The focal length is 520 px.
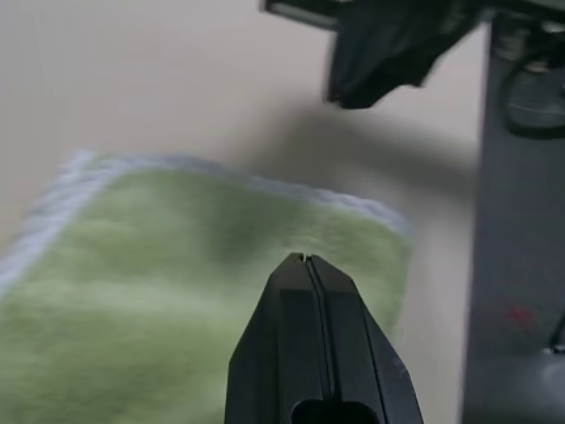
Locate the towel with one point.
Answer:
[115,347]

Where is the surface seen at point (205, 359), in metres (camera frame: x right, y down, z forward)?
(-0.029, 0.055, 0.190)

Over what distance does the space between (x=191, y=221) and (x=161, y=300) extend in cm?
4.3

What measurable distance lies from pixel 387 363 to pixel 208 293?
133 millimetres

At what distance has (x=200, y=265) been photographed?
0.220 metres

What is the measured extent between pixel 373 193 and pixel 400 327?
8.8 cm

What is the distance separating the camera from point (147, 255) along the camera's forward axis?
0.218m

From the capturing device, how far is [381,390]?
0.081m

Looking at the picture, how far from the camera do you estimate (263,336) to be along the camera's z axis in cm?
9.3

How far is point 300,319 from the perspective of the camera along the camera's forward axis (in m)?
0.092

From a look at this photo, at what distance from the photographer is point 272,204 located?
0.799 feet

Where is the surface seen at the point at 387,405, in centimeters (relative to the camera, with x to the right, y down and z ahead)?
(1.6, 3.0, 7.8)

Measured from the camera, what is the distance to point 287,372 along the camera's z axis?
0.081m

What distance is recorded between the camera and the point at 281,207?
0.244 meters

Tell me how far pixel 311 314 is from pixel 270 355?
0.037 ft
